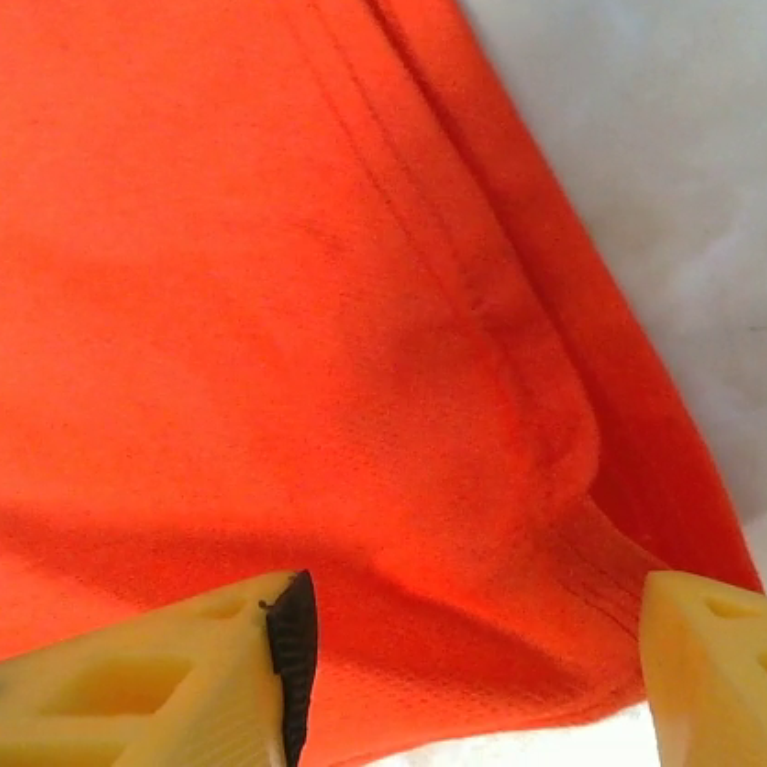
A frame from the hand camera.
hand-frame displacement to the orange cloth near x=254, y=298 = left: 0.04m / up: 0.02m / forward: 0.06m
